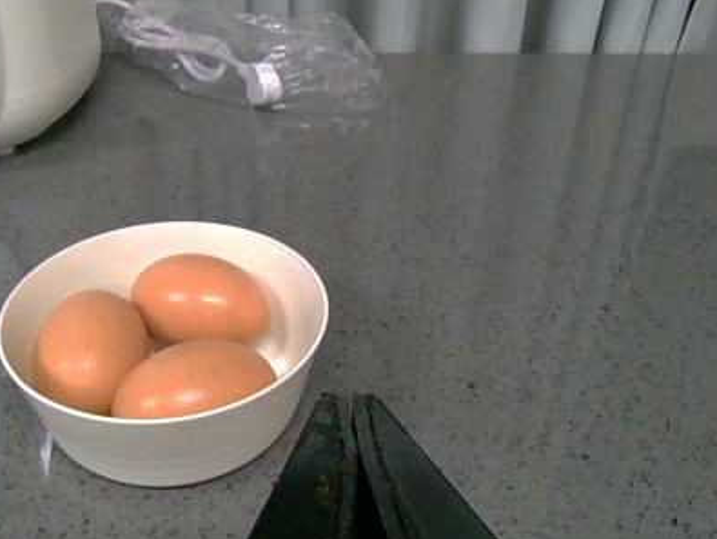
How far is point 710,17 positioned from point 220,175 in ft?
1.76

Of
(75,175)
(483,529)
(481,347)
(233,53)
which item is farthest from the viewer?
(233,53)

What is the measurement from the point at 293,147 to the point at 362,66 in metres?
0.10

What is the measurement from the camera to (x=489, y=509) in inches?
9.81

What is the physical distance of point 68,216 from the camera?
0.39 metres

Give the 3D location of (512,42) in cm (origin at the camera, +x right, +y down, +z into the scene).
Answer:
(14.5, -21.6, 70.3)

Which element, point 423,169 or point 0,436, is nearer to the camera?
point 0,436

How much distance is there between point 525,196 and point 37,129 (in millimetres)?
313

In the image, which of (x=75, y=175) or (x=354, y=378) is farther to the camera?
(x=75, y=175)

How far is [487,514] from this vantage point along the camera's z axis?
24.8cm

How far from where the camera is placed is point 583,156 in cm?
49.9

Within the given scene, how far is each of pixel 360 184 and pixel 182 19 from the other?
0.851 ft

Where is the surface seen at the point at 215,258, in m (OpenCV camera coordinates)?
(-0.058, -0.004, 0.289)

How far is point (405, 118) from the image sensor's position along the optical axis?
1.783ft

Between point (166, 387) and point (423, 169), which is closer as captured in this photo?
point (166, 387)

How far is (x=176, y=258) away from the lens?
28.7cm

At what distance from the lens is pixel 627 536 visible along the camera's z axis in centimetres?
24.5

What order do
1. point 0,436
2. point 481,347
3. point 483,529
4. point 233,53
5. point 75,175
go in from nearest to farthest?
point 483,529 → point 0,436 → point 481,347 → point 75,175 → point 233,53

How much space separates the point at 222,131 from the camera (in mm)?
508

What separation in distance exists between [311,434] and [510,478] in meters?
0.19

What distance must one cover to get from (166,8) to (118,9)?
0.05m

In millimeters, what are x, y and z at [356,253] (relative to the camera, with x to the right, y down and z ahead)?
(-2, -9, 380)

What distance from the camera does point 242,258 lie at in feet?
0.97
